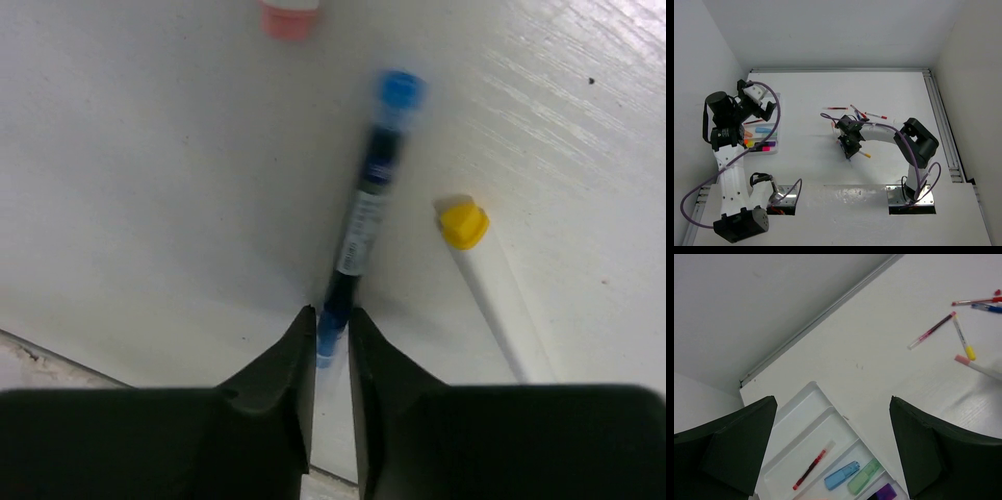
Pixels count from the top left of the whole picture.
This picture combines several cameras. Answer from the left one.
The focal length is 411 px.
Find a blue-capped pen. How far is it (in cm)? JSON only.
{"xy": [370, 199], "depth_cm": 11.3}
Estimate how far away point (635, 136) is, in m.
0.090
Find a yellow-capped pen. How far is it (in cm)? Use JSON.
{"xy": [463, 223], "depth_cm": 10.6}
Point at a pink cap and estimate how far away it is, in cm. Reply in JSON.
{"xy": [289, 16], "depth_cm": 8.7}
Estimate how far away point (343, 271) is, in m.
0.132
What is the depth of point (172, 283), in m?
0.157
